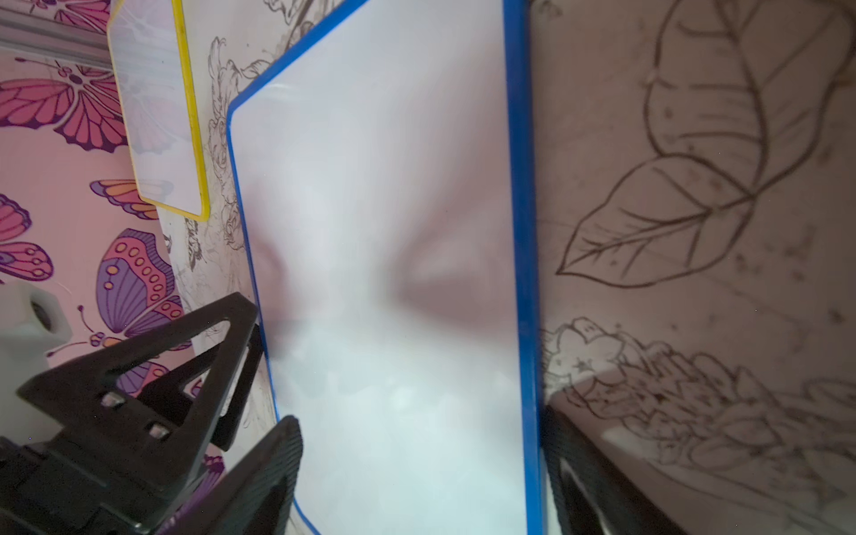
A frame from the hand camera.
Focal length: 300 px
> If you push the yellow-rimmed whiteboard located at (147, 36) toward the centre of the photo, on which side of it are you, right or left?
left
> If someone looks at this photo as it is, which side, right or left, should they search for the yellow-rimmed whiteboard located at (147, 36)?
left
